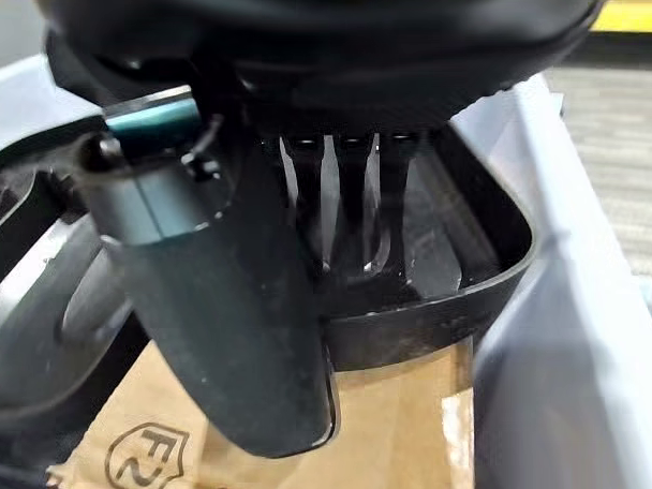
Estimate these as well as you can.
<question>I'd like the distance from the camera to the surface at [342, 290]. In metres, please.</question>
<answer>Roughly 0.146 m from the viewpoint.</answer>
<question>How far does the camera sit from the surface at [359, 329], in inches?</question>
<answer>About 4.0 in from the camera.</answer>
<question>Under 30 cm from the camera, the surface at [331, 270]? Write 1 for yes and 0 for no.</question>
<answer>1</answer>
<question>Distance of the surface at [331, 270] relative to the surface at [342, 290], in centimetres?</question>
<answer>Approximately 1.3 cm.</answer>
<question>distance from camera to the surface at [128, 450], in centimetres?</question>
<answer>The surface at [128, 450] sits about 11.2 cm away.</answer>
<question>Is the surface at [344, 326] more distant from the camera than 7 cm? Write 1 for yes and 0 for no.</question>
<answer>1</answer>
